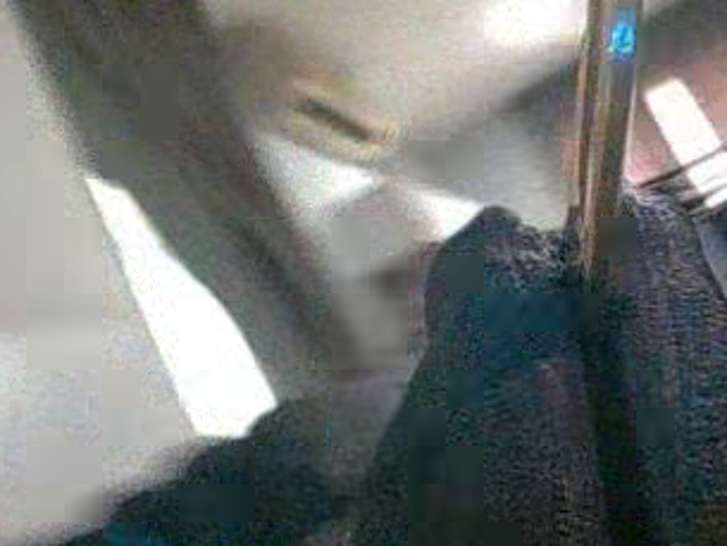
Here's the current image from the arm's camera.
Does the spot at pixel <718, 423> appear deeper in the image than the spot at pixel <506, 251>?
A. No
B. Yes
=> A
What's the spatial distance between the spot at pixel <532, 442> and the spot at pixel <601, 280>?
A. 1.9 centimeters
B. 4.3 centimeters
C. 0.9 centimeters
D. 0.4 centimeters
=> A
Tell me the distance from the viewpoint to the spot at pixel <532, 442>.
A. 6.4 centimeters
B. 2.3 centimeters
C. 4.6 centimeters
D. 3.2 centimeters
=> A
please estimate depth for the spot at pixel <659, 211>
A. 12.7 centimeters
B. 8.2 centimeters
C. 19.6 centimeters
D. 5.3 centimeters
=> B
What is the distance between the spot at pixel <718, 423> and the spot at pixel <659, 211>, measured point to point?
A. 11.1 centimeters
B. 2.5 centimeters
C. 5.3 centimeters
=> B
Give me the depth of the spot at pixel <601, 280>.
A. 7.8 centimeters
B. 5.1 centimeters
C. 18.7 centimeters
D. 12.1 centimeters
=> A
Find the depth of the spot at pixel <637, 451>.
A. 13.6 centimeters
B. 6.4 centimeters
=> B
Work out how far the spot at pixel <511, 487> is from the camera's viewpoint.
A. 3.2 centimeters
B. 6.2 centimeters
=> B
